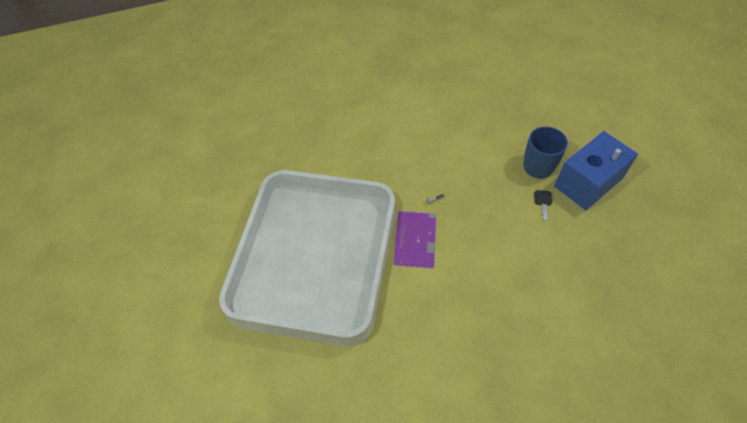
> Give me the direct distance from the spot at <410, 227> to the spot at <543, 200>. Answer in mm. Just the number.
192
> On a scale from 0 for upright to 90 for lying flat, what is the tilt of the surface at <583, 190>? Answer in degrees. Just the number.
0
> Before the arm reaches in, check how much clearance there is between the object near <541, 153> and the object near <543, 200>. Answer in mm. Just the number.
22
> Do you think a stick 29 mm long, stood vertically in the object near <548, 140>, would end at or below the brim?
yes
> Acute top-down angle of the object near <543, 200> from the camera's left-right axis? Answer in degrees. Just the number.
83
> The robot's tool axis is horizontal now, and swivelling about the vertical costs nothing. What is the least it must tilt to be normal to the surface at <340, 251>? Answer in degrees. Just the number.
90
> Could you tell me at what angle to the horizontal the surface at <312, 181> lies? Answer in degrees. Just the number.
89
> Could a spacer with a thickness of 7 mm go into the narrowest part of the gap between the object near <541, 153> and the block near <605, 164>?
yes
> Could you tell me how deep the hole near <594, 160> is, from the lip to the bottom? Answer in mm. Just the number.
17
